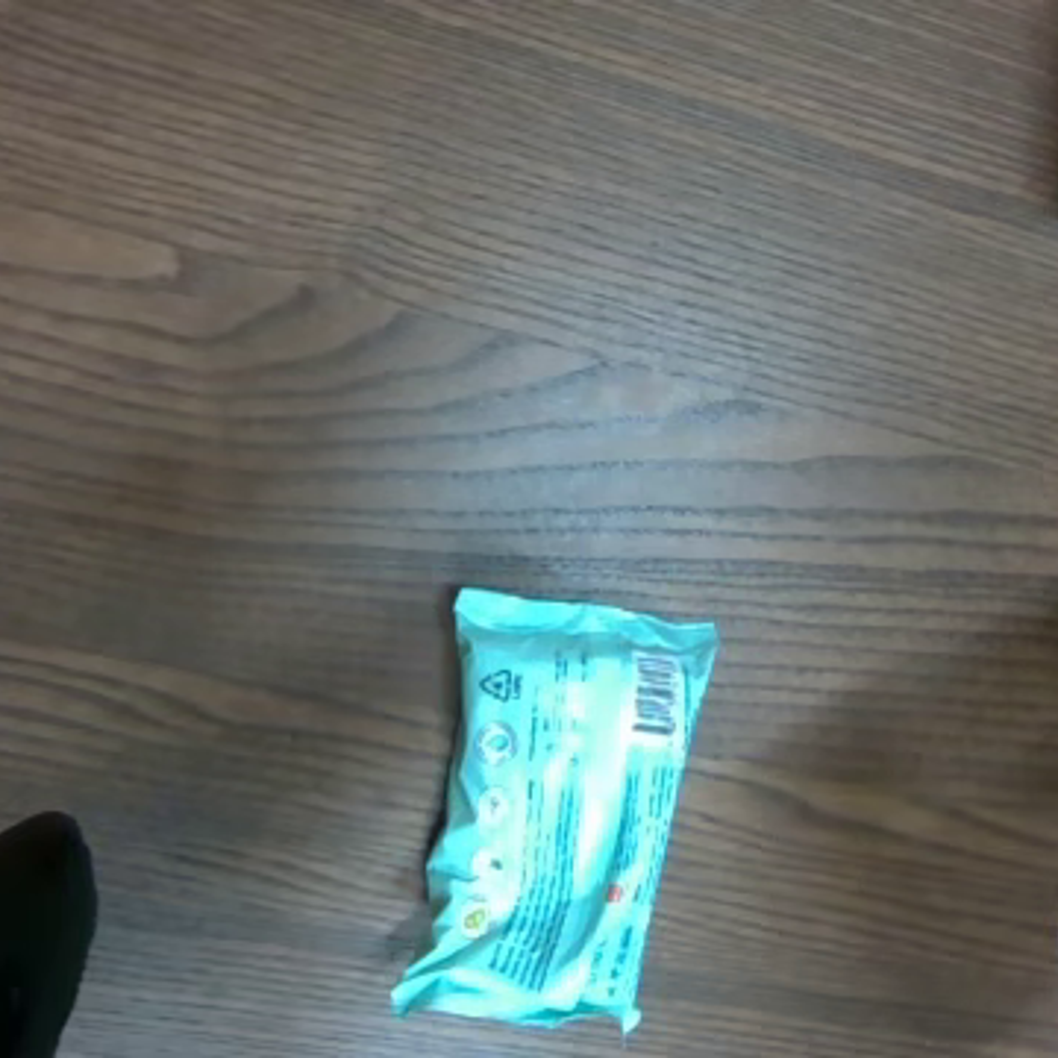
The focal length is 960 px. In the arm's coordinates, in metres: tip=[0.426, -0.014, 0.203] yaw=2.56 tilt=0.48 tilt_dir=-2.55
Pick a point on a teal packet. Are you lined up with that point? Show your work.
Teal packet: at (583, 674)
Going straight down, the gripper lands at: (439, 629)
Error right in the picture ≈ 0.042 m
Error up in the picture ≈ -0.011 m
Picture right, in the arm's axes = (cos(yaw), sin(yaw)) = (cos(2.56), sin(2.56)) = (-0.836, 0.549)
Picture up, in the arm's axes = (-sin(yaw), cos(yaw)) = (-0.549, -0.836)
Move = error right * picture right + error up * picture up = 0.042 * (-0.836, 0.549) + (-0.011) * (-0.549, -0.836) = (-0.029, 0.032) m
Goal = tip + move = (0.426, -0.014) + (-0.029, 0.032) = (0.397, 0.018) m
Distance to move = sqrt((-0.029)^2 + 0.032^2) = 0.043 m
Lined up (within 0.02 m)? 0.043 >= 0.02, so no
